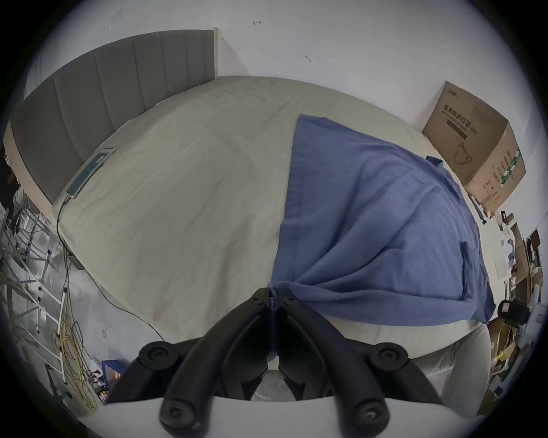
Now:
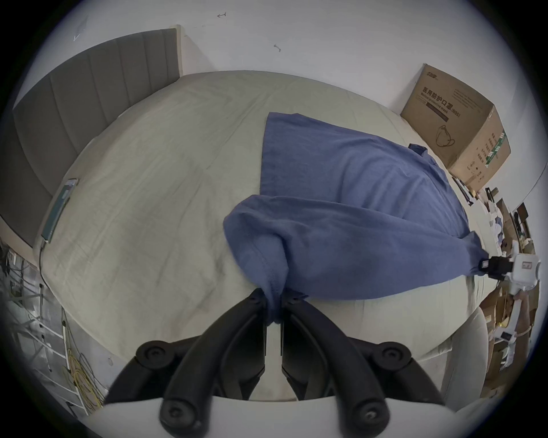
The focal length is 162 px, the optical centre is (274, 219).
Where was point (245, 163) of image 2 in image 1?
[278, 150]
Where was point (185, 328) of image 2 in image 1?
[204, 275]
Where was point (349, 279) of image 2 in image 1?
[364, 252]
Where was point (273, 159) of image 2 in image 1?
[302, 150]
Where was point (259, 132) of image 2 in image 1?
[291, 129]
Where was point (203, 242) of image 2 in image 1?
[236, 204]
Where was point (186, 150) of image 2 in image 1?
[225, 135]
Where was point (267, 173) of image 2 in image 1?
[296, 160]
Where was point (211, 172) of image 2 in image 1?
[247, 154]
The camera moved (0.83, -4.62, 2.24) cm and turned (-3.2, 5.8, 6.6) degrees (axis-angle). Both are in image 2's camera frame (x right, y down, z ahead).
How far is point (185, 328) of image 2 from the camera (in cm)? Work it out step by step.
Same point in image 1: (204, 275)
Lens distortion: too large to triangulate
Depth: about 11.2 cm
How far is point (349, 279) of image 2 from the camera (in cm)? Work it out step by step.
Same point in image 1: (364, 252)
Lens distortion: too large to triangulate
Depth: about 15.1 cm
